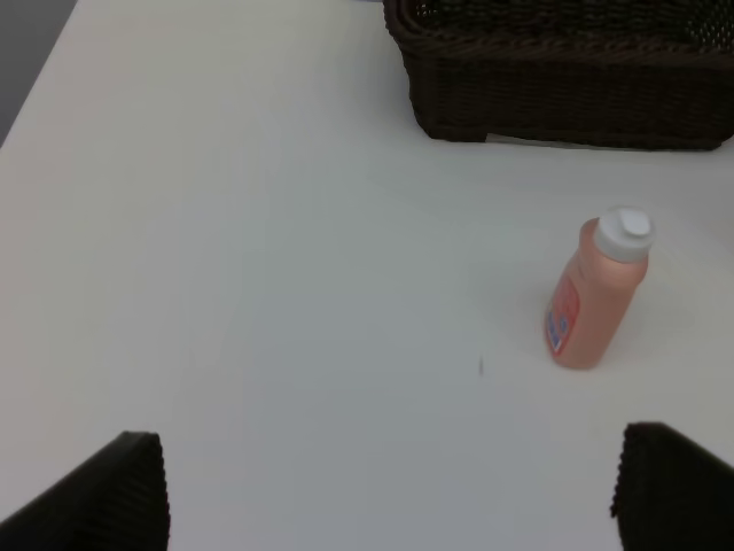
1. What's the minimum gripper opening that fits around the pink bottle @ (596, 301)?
3.9 cm.
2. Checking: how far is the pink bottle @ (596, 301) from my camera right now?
35.5 cm.
